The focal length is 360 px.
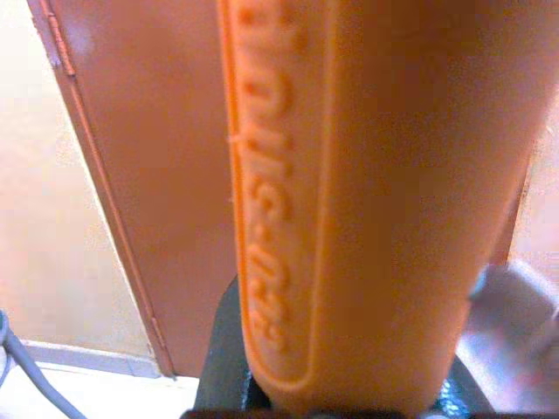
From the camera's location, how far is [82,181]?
2.833ft

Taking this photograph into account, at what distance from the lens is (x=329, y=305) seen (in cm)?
5.9

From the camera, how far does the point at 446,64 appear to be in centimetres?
4.3

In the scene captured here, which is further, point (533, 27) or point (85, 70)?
point (85, 70)

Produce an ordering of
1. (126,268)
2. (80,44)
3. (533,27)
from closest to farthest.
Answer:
(533,27)
(80,44)
(126,268)

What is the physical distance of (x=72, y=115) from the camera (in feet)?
2.508

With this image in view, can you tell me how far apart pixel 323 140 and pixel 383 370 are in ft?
0.134

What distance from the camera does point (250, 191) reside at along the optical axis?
0.058 meters

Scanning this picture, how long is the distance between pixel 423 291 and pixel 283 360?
28 millimetres

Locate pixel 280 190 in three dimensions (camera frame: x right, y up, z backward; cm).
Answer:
(0.0, 0.3, -5.5)

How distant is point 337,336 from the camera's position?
6.1 cm

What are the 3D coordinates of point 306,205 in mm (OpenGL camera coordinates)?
(4, 0, -54)

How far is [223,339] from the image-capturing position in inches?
2.97

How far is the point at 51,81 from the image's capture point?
76.5cm

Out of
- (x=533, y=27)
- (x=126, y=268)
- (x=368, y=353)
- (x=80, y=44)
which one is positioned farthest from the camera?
(x=126, y=268)

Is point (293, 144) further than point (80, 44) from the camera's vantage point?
No

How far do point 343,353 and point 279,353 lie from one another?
1.2cm

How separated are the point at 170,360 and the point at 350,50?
1.216 metres

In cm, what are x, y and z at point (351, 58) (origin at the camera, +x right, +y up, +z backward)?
(0.9, 1.8, -4.4)

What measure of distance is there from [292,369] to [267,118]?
45mm

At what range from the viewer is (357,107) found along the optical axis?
0.046 m

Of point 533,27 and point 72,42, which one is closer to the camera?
point 533,27
